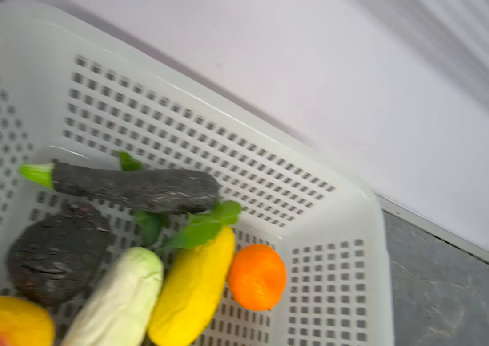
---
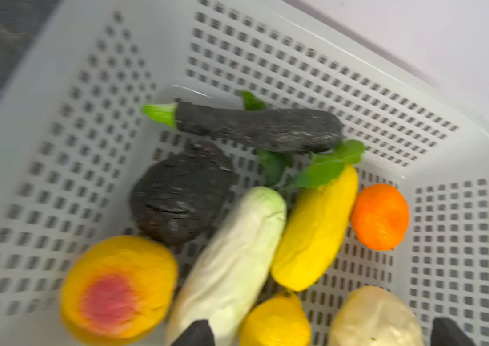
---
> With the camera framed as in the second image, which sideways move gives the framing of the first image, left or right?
right
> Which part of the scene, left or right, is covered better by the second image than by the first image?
left
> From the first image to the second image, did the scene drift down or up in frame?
up
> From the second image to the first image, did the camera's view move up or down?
up
